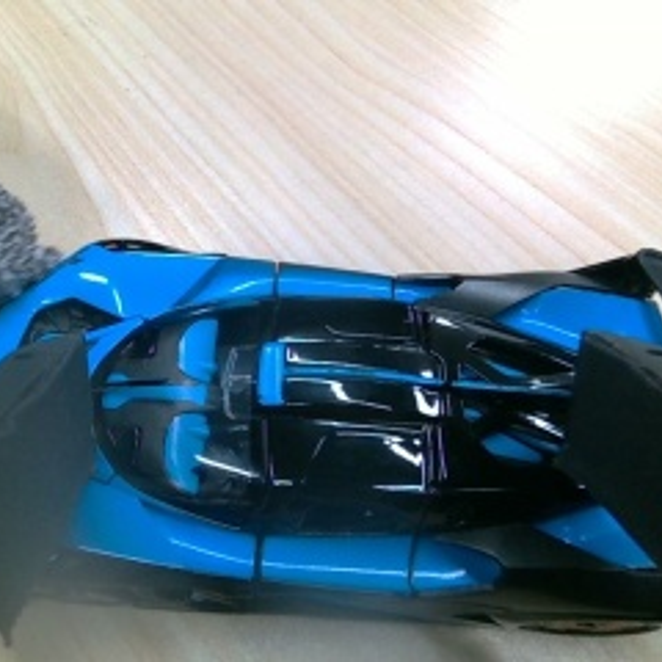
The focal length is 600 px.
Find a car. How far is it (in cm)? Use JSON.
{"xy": [321, 434], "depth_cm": 8.6}
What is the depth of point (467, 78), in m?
0.202
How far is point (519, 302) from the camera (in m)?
0.105
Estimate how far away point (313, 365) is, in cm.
8.9
